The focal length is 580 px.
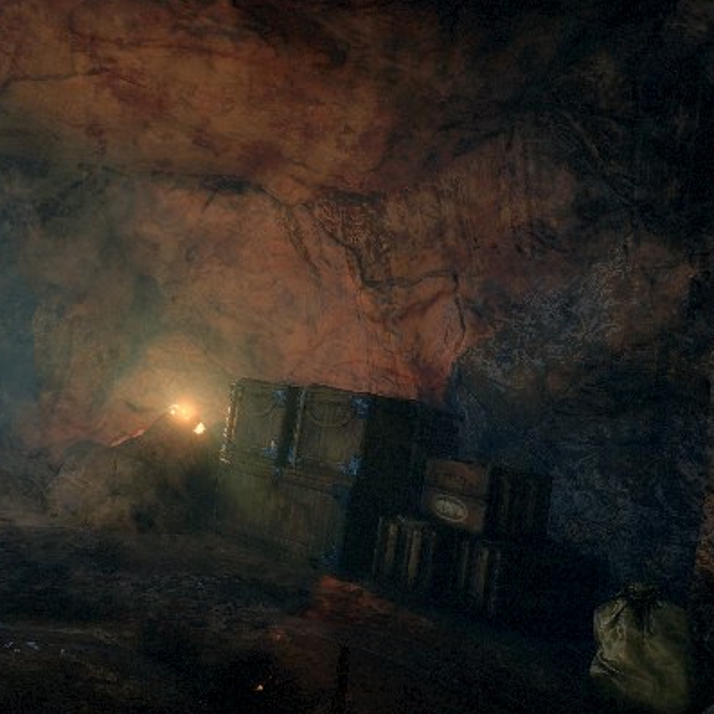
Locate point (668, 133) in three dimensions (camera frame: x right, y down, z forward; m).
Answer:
(2.59, -1.85, 5.14)

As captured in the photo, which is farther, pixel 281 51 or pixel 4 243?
pixel 4 243

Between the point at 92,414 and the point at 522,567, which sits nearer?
the point at 522,567

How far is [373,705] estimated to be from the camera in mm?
2630

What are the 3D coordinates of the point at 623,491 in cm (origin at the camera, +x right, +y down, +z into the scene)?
(261, 135, 580)

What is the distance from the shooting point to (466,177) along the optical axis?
24.8ft

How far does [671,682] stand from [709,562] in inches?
30.6

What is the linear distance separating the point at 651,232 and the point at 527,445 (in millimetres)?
2793

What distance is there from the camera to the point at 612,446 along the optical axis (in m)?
6.24

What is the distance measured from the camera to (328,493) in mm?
5700

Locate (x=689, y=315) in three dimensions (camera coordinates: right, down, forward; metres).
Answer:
(2.96, -0.35, 5.40)

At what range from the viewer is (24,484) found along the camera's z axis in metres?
7.42

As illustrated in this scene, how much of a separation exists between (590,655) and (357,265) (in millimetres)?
6211

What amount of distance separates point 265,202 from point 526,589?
7022 mm

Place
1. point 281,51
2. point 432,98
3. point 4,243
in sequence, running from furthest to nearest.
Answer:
point 4,243 > point 432,98 > point 281,51

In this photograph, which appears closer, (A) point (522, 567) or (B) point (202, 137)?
(A) point (522, 567)

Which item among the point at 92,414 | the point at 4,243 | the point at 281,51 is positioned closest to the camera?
the point at 281,51

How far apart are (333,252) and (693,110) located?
5.37 meters

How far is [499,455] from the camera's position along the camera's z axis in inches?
310

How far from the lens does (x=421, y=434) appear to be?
6.57 m

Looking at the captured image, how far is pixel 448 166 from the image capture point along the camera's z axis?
25.2ft

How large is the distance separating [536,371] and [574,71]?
3080mm

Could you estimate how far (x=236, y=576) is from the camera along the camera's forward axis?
15.7 feet
